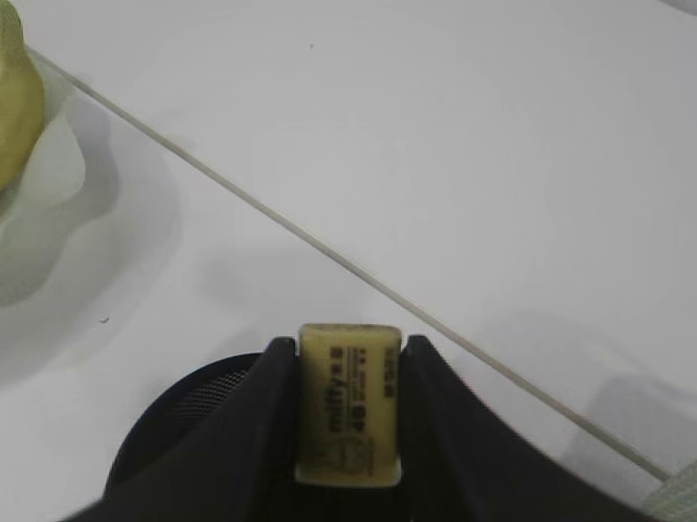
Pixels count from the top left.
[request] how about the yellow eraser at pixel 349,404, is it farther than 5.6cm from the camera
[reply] Yes
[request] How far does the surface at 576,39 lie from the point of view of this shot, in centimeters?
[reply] Roughly 55.0cm from the viewpoint.
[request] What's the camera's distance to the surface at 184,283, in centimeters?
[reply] About 30.2cm from the camera.
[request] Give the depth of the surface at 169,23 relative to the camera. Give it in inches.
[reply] 17.5in, roughly.
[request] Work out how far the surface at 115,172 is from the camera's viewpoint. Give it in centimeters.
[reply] 34.1cm or so.
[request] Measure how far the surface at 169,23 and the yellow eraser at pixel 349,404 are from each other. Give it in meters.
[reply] Roughly 0.425m in a straight line.
